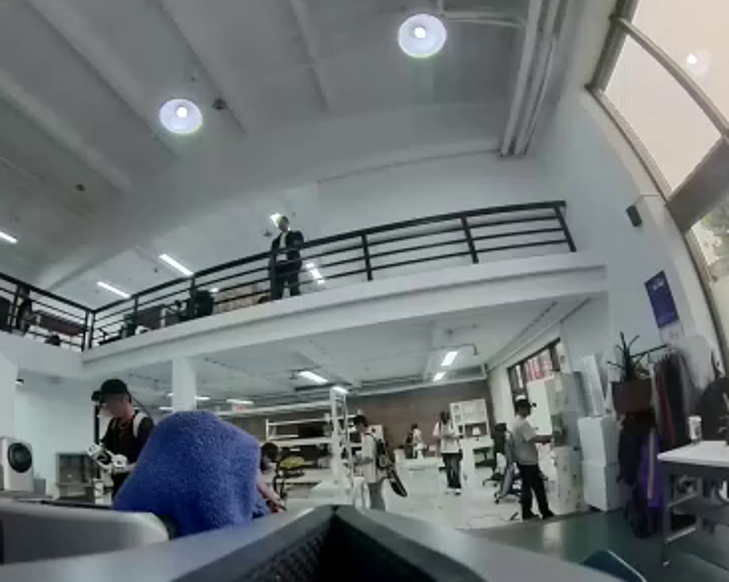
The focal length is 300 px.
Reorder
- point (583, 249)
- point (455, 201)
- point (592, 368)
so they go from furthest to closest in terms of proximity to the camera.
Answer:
point (455, 201) > point (583, 249) > point (592, 368)

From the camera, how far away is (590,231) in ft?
10.496

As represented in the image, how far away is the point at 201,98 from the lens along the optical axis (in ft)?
13.014

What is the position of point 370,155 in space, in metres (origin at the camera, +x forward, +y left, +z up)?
(4.345, -0.100, 1.949)

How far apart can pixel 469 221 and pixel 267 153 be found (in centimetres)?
319.9

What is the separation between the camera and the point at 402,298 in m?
3.301

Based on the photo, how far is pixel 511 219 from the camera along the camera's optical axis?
3.749 metres

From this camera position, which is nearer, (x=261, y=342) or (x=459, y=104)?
(x=261, y=342)

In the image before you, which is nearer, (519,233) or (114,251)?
(519,233)

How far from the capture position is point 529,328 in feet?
16.276

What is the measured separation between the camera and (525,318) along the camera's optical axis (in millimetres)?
4628

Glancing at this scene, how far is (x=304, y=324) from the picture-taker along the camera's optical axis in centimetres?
338.1

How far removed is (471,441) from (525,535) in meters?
3.079

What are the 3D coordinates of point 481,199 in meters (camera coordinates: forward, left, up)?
(3.995, -1.551, 1.252)

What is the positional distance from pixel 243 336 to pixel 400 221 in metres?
2.469

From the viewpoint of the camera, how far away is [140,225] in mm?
4678

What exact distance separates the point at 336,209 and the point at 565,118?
316.5 cm

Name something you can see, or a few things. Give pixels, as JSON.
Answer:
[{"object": "cloth", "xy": [189, 469]}]
